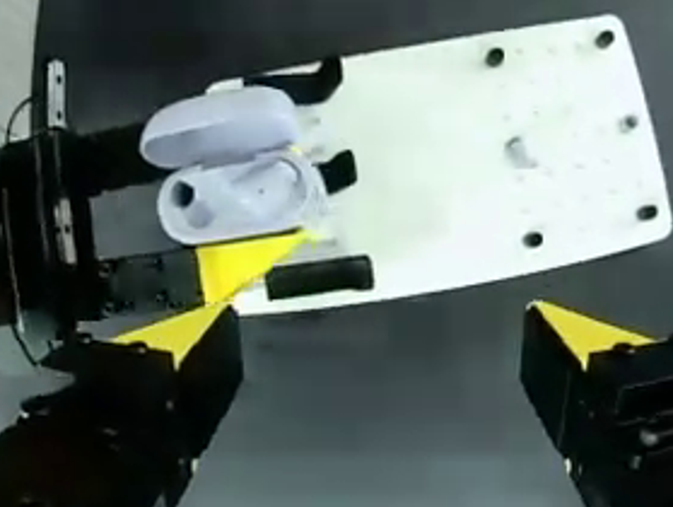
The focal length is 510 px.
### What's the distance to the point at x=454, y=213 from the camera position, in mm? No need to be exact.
The depth is 310 millimetres.

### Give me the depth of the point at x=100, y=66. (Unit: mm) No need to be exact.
It's roughly 364 millimetres from the lens.

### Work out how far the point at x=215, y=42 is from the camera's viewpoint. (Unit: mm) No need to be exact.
Looks like 345 millimetres.

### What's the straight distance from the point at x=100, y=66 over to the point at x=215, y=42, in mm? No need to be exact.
Straight line: 107 millimetres.

